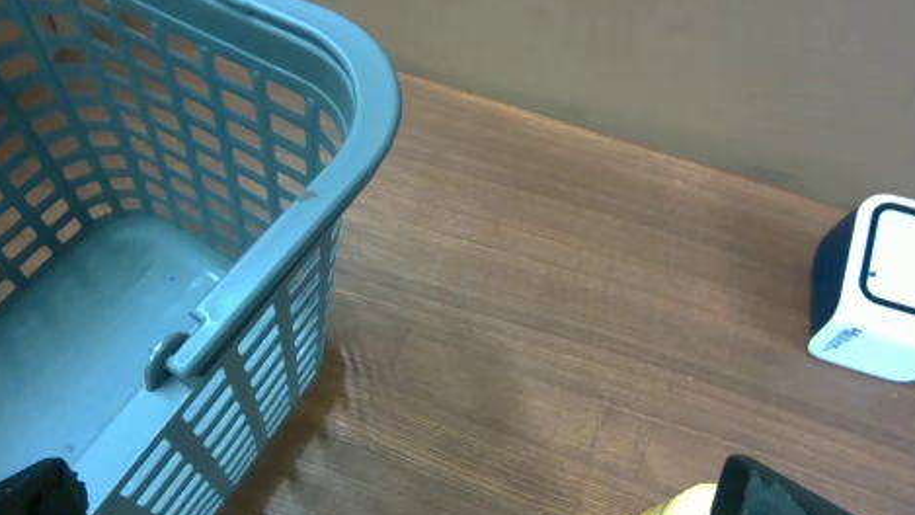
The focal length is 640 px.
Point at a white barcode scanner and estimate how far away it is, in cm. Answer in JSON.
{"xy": [898, 250], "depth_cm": 48.2}
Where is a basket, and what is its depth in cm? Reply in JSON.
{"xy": [82, 123], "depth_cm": 44.2}
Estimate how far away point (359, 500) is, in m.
0.45
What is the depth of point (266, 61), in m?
0.32
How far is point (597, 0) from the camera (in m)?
0.55
